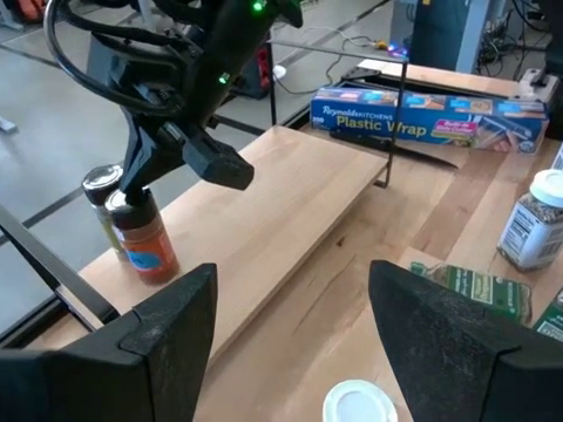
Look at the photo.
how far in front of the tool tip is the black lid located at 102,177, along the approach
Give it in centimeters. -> About 26.9 cm, forward only.
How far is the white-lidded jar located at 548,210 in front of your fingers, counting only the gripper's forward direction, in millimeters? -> 246 mm in the pointing direction.
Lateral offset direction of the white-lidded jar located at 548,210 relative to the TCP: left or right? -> Going by the photo, right.
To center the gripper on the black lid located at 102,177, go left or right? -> Left, as far as I can tell.
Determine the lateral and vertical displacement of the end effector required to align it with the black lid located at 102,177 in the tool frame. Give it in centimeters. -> Aligning the claw with the black lid located at 102,177 in the gripper's frame takes 16.2 cm to the left and 3.9 cm down.
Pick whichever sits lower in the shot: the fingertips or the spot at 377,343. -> In the shot, the spot at 377,343 appears lower than the fingertips.
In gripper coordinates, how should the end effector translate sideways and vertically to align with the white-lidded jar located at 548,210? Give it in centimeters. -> Go 27.2 cm to the right and 6.5 cm down.
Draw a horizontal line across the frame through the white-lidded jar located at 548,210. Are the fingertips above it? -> No.
